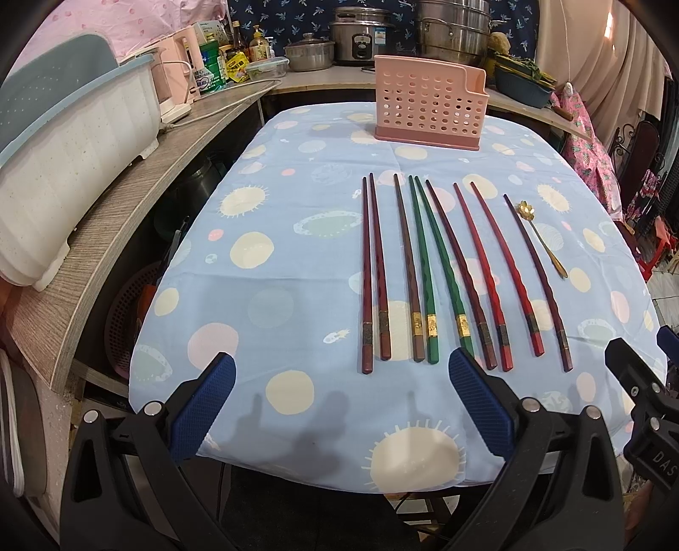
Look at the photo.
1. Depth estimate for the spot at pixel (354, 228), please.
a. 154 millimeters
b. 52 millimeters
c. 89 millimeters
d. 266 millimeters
d
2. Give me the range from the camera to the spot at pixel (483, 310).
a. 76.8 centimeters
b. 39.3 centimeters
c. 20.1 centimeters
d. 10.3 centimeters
c
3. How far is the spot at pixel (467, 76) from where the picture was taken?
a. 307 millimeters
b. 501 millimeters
a
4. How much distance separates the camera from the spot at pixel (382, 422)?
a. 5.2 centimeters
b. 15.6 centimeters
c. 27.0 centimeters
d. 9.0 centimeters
b
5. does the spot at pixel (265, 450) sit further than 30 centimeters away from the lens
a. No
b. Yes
a
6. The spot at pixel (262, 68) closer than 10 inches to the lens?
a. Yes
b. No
b
